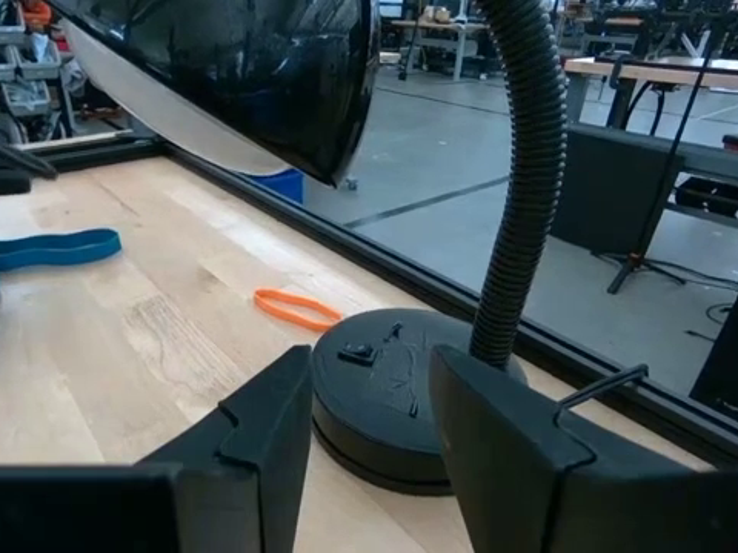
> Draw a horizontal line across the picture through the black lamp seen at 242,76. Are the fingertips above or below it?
In the picture, the fingertips are below the black lamp seen at 242,76.
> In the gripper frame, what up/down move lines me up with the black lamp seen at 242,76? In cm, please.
The gripper should go 6.1 cm up.
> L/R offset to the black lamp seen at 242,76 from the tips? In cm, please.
I'd say 3.5 cm left.
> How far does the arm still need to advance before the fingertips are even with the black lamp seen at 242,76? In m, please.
About 0.067 m, forward only.
